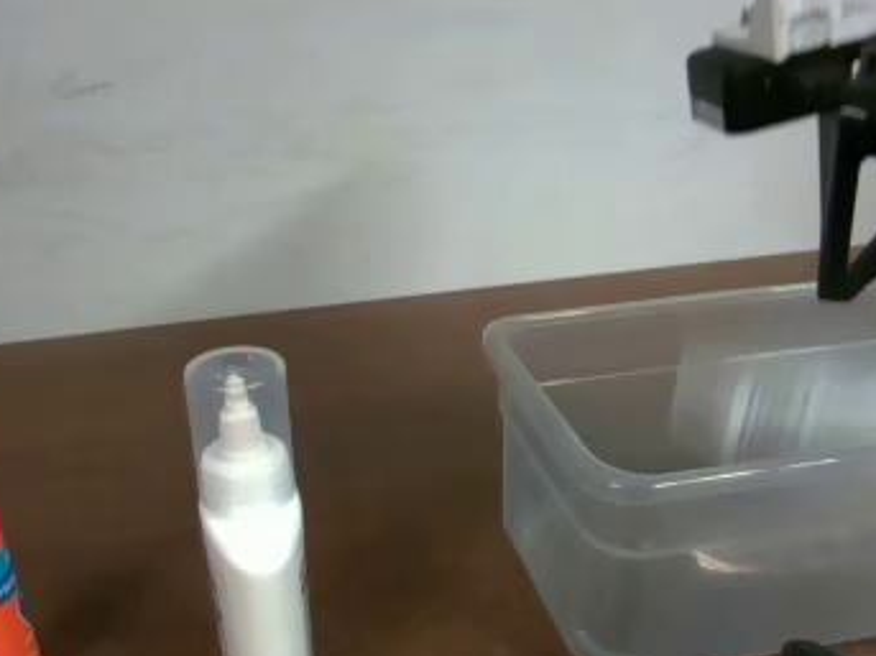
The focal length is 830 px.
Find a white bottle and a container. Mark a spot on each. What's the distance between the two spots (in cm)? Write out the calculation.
White bottle: pixel (249, 483), depth ≈ 23.9 cm
Container: pixel (787, 481), depth ≈ 26.6 cm
Gap across the image ≈ 16.9 cm
Depth gap = 26.6 - 23.9 = 2.7 cm
Distance = √(gap across the image² + depth gap²) = √(16.9² + 2.7²) = 17.1 cm
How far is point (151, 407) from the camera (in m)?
0.516
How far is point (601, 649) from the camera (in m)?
0.311
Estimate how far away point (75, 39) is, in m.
0.523
